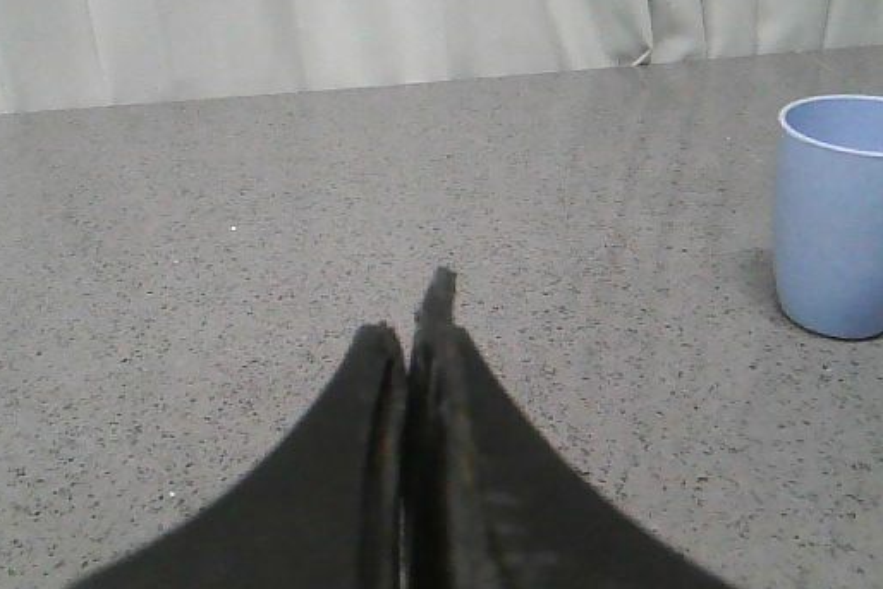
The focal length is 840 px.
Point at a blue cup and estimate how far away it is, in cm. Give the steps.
Pixel: (866, 217)
Edge pixels: (862, 338), (875, 96)
Apparent size = sqrt((875 - 862)**2 + (338 - 96)**2) = 242 px
True size ~ 12.1 cm
Depth = focal length * true size / apparent size = 840 * 12.1 / 242 = 42.0 cm
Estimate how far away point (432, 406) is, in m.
0.102
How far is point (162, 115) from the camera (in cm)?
77.9
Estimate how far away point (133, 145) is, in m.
0.715
